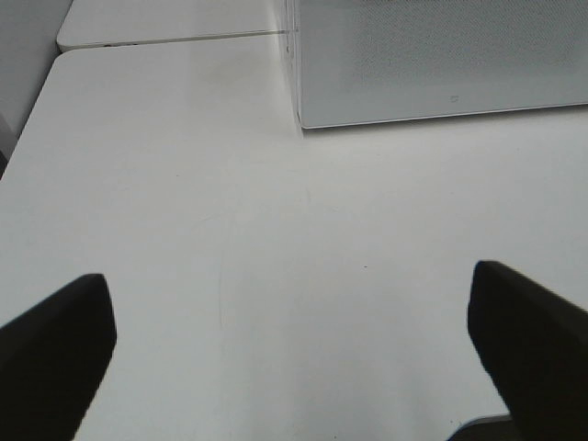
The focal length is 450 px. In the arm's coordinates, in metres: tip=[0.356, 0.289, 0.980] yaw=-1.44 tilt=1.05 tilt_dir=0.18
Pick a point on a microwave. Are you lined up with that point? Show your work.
Microwave: at (442, 60)
Going straight down, the gripper lands: below the picture
Error right in the picture ≈ 0.149 m
Error up in the picture ≈ 0.364 m
Picture right, in the arm's axes = (cos(yaw), sin(yaw)) = (cos(-1.44), sin(-1.44)) = (0.130, -0.991)
Picture up, in the arm's axes = (-sin(yaw), cos(yaw)) = (0.991, 0.130)
Move = error right × picture right + error up × picture up = 0.149 × (0.130, -0.991) + 0.364 × (0.991, 0.130) = (0.380, -0.100) m
New position = tip + move = (0.356, 0.289) + (0.380, -0.100) = (0.736, 0.189) m
Length of the move = √(0.380² + (-0.100)²) = 0.393 m
Lined up (within 0.02 m)? 0.393 ≥ 0.02, so no
